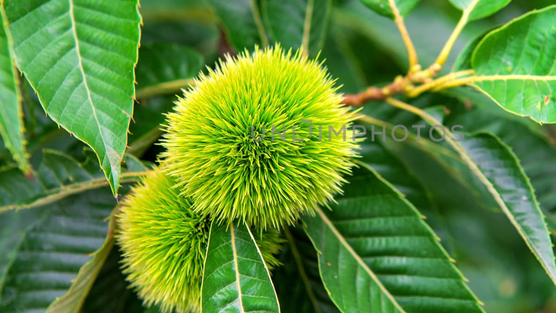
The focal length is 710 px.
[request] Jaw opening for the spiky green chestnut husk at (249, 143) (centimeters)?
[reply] 5.8 centimeters
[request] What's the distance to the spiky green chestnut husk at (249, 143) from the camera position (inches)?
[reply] 8.3 inches
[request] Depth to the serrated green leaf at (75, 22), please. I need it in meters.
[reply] 0.224 meters
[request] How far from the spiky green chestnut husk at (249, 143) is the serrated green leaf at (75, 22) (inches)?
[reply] 2.7 inches
